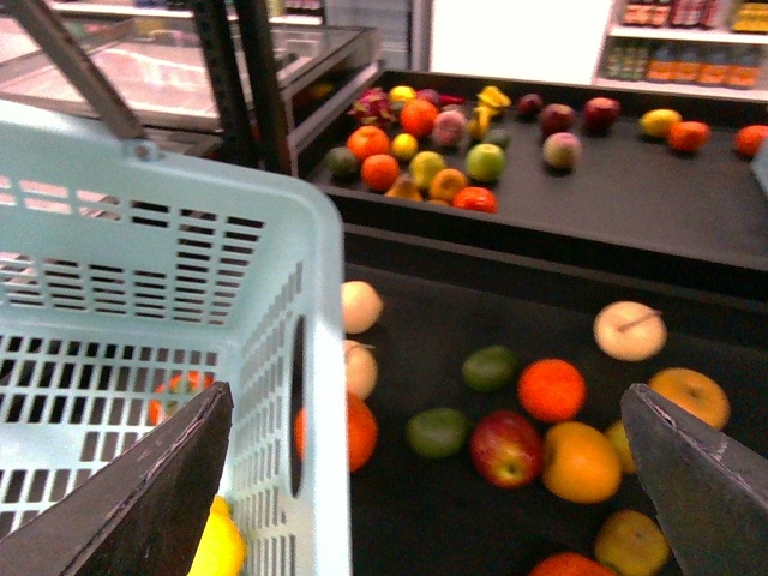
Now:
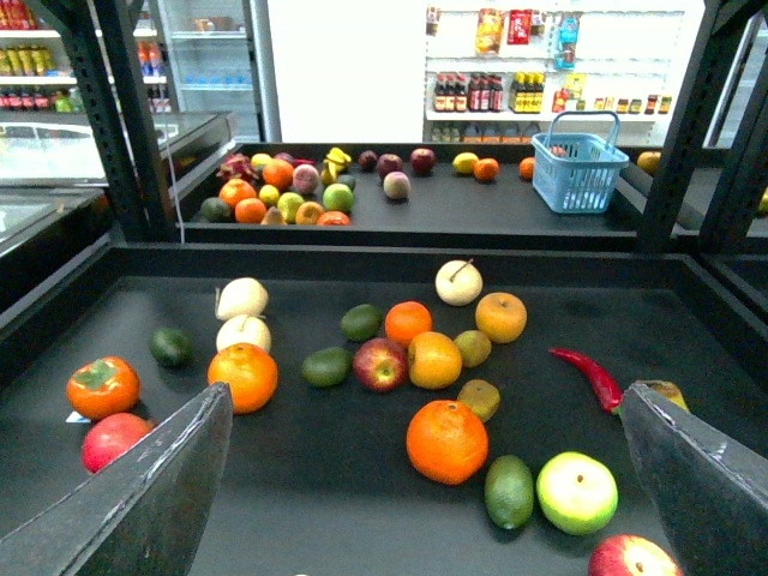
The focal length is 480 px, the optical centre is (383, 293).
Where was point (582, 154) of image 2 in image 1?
out of view
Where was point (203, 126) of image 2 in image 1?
[342, 49]
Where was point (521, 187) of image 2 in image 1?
[734, 169]
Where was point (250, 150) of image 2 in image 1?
[391, 80]
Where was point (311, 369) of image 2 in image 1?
[418, 432]
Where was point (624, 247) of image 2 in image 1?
out of view
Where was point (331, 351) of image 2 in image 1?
[447, 414]
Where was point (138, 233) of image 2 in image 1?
hidden
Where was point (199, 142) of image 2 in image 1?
[337, 67]
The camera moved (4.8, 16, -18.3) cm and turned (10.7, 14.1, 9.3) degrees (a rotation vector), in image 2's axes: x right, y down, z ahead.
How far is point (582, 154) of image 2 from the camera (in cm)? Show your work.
In image 1: out of view, so can't triangulate
Depth by eye ≈ 147.0 cm
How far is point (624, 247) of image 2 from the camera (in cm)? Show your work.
In image 1: out of view, so can't triangulate
Depth by eye ≈ 104.9 cm
